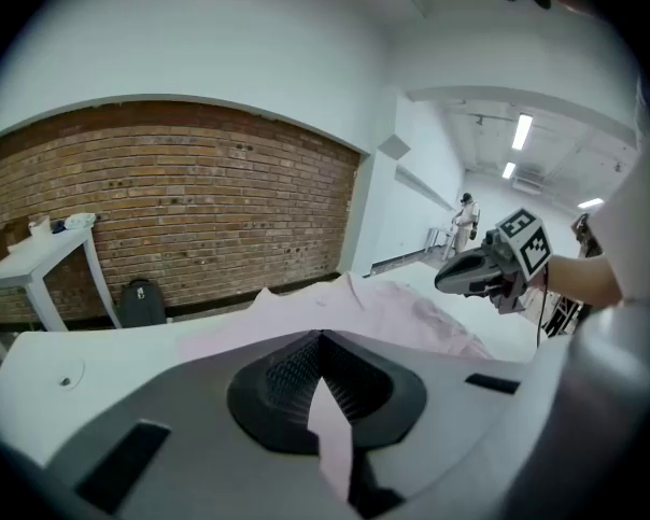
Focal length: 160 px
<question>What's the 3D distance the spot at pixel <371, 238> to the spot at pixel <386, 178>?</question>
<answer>~0.68 metres</answer>
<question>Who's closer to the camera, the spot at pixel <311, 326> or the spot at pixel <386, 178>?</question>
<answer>the spot at pixel <311, 326></answer>
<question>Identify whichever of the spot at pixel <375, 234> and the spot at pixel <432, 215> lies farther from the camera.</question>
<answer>the spot at pixel <432, 215></answer>
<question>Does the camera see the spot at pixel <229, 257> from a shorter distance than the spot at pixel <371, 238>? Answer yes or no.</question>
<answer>yes</answer>
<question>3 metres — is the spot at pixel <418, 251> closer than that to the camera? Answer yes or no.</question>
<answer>no</answer>
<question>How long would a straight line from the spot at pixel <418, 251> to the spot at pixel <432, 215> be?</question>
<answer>~0.95 metres</answer>
